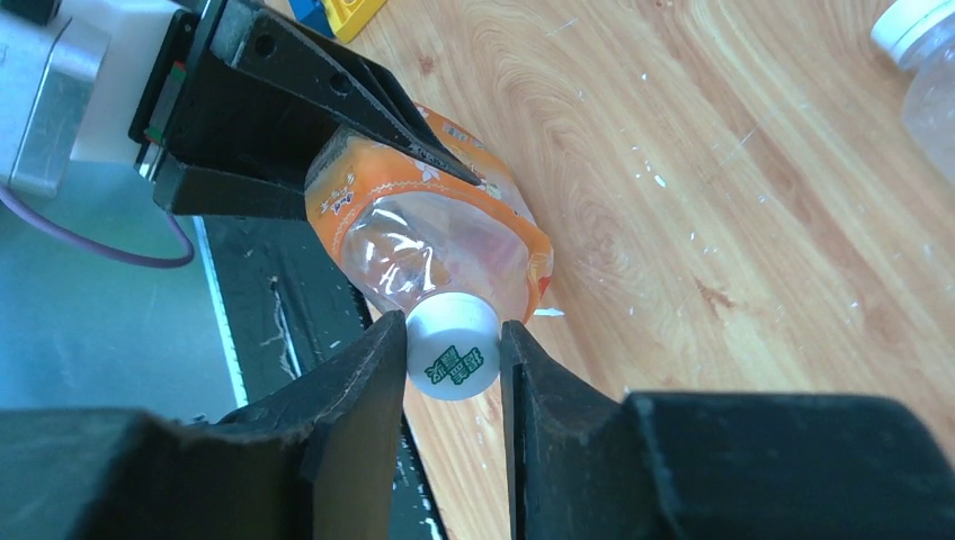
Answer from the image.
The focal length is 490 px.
(1) In standard pixel coordinates, does the bottle at x=913, y=30 have a larger x-coordinate than the white cap at x=452, y=321?
Solution: Yes
(2) Suppose a bug flipped the camera feed horizontally. Would the white cap at x=452, y=321 then show up to the left or right of the bottle at x=913, y=30?
Solution: Right
